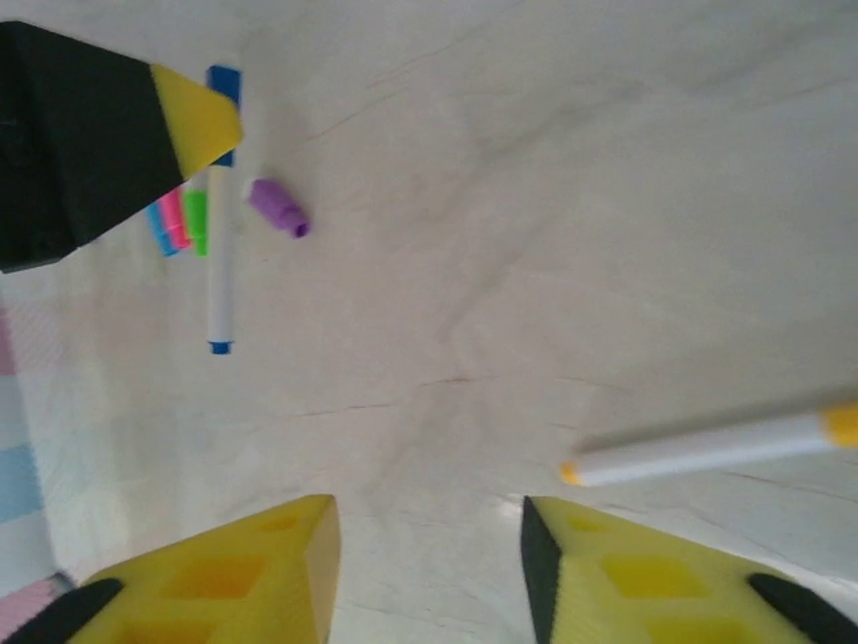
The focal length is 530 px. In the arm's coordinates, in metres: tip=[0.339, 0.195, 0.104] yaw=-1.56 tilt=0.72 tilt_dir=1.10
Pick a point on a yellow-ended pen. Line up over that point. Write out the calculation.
Yellow-ended pen: pixel (697, 450)
Spot straight below the gripper: (610, 400)
Error right in the picture: about 0.026 m
Error up in the picture: about -0.010 m
Picture right, in the arm's axes = (cos(yaw), sin(yaw)) = (cos(-1.56), sin(-1.56)) = (0.011, -1.000)
Picture up, in the arm's axes = (-sin(yaw), cos(yaw)) = (1.000, 0.011)
Move = error right * picture right + error up * picture up = 0.026 * (0.011, -1.000) + (-0.010) * (1.000, 0.011) = (-0.010, -0.026) m
Goal = tip + move = (0.339, 0.195) + (-0.010, -0.026) = (0.329, 0.169) m
Distance to move = sqrt((-0.010)^2 + (-0.026)^2) = 0.028 m
Already lined up (within 0.02 m)? 0.028 >= 0.02, so no
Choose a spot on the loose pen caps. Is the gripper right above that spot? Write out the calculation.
Loose pen caps: pixel (178, 222)
Spot straight below the gripper: (610, 400)
Error right in the picture: about -0.240 m
Error up in the picture: about 0.064 m
Picture right, in the arm's axes = (cos(yaw), sin(yaw)) = (cos(-1.56), sin(-1.56)) = (0.011, -1.000)
Picture up, in the arm's axes = (-sin(yaw), cos(yaw)) = (1.000, 0.011)
Move = error right * picture right + error up * picture up = -0.240 * (0.011, -1.000) + 0.064 * (1.000, 0.011) = (0.061, 0.241) m
Goal = tip + move = (0.339, 0.195) + (0.061, 0.241) = (0.400, 0.436) m
Distance to move = sqrt(0.061^2 + 0.241^2) = 0.249 m
Lined up (within 0.02 m)? 0.249 >= 0.02, so no
